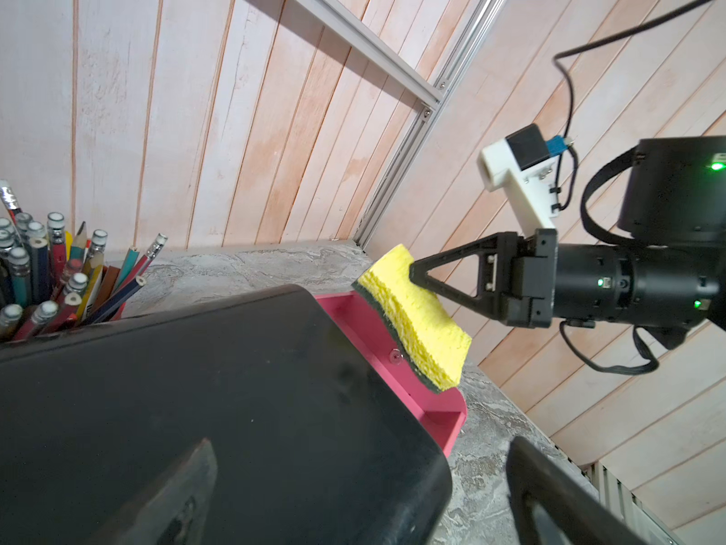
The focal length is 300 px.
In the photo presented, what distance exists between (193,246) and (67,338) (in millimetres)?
416

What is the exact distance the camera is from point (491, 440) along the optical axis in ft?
1.66

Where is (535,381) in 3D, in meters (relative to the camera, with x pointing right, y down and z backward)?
(0.381, 0.227, -0.675)

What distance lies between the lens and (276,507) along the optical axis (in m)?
0.12

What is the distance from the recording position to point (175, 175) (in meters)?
0.43

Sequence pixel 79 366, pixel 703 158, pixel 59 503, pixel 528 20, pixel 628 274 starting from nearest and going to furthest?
pixel 59 503 < pixel 79 366 < pixel 703 158 < pixel 628 274 < pixel 528 20

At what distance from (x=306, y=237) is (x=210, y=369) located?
580 mm

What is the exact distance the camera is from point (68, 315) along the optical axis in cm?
16.3

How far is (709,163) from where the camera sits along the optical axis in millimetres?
179

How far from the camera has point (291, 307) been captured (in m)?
0.22

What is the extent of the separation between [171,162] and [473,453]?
59.0 centimetres

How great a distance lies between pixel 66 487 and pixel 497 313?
24.1 cm

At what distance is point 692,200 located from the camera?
0.19 metres

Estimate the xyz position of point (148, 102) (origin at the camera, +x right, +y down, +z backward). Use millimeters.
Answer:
(-254, -188, -361)

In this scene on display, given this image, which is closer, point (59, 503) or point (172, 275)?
point (59, 503)

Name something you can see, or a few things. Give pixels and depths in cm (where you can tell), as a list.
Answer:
- open pink drawer [443,420]
- yellow sponge [421,325]: 24.1 cm

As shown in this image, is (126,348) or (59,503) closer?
(59,503)

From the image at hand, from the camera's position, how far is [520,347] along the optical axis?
0.69 m
